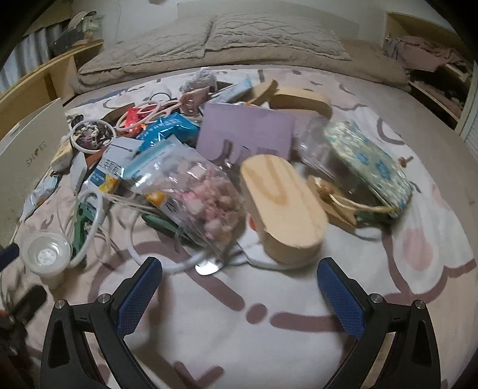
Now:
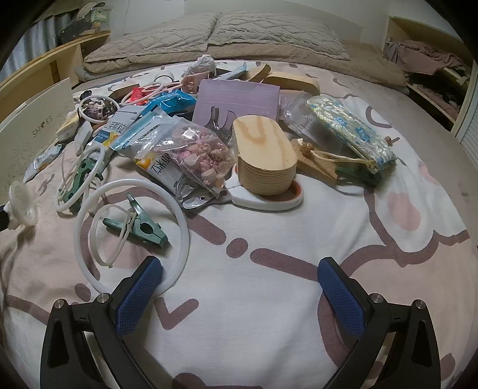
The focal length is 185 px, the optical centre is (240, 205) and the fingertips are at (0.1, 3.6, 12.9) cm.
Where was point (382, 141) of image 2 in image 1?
[398, 168]
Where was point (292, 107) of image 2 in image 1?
[306, 136]
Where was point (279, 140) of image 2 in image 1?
[301, 194]
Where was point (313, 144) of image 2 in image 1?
[330, 182]
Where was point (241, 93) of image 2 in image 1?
[251, 122]
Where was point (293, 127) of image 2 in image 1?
[307, 162]
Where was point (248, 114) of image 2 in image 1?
[258, 152]
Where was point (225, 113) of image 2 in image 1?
[238, 148]
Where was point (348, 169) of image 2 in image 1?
[367, 213]
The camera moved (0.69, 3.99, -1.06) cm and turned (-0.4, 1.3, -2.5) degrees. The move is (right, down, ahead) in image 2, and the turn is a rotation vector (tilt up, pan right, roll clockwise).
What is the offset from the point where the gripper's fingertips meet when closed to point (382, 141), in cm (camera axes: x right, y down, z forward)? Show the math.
In image 1: (398, 168)
Lens distortion: too large to triangulate
Depth ~ 14.4 cm
Right of the camera ~ 15.0 cm
Down from the camera ~ -6.8 cm
From the fingertips = (right, down, depth) - fingertips = (15.0, -6.8, 14.4) - (0.1, 3.6, 12.9) = (14.9, -10.4, 1.5) cm
Between the fingers? no
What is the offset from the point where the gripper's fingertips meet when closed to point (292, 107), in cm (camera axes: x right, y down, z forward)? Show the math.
In image 1: (306, 136)
Lens distortion: too large to triangulate
Depth ~ 17.4 cm
Right of the camera ~ 5.6 cm
Down from the camera ~ -10.6 cm
From the fingertips = (right, down, depth) - fingertips = (5.6, -10.6, 17.4) - (0.1, 3.6, 12.9) = (5.5, -14.2, 4.5) cm
Between the fingers? no
